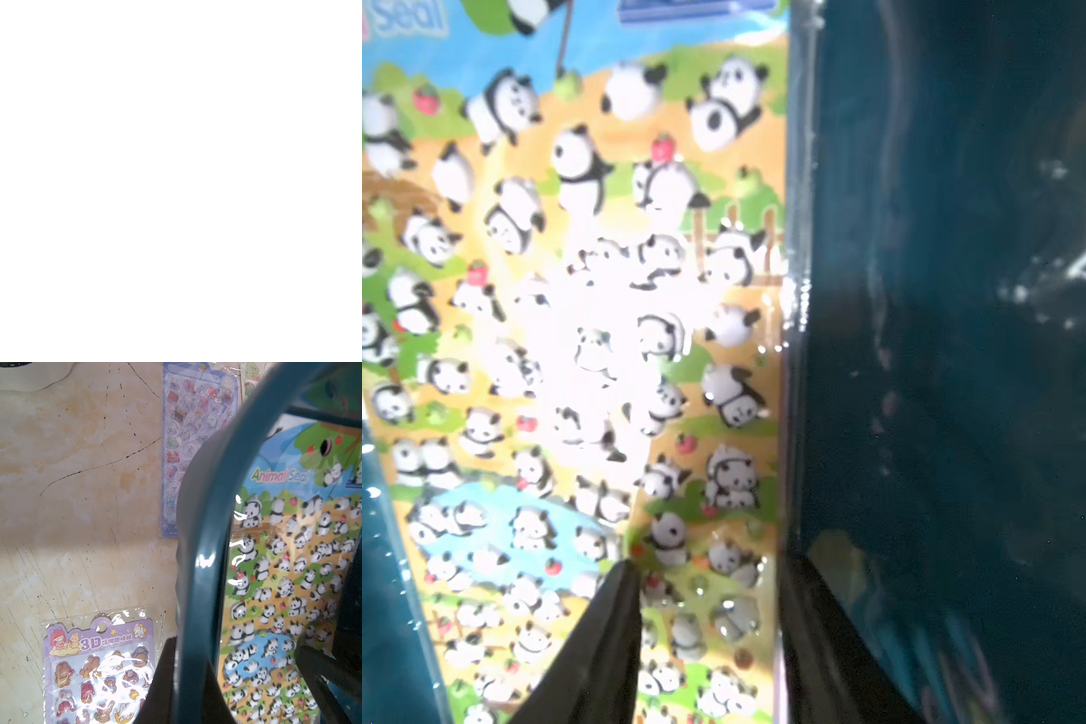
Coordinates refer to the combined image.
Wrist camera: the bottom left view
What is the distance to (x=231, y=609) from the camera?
0.342ft

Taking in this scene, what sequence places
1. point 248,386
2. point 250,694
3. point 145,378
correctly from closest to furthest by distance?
1. point 250,694
2. point 145,378
3. point 248,386

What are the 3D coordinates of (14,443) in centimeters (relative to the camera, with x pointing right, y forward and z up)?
(-14.6, 17.6, 8.2)

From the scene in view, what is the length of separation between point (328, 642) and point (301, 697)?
40 mm

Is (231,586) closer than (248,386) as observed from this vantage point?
Yes

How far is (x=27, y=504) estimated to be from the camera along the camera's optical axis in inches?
6.94

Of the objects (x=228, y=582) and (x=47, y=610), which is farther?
(x=47, y=610)

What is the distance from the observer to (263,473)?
3.44 inches

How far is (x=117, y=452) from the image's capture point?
20.0 cm

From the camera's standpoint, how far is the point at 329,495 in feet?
0.344

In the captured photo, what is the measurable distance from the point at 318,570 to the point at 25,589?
0.221 meters

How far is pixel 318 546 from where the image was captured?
11.4cm

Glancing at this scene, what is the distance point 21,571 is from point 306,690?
0.776ft

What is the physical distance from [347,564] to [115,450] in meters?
0.210

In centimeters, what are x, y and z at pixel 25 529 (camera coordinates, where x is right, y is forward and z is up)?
(-13.5, 17.5, 1.1)

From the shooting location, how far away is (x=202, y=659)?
0.210ft

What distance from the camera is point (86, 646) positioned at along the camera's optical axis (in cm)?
18.3
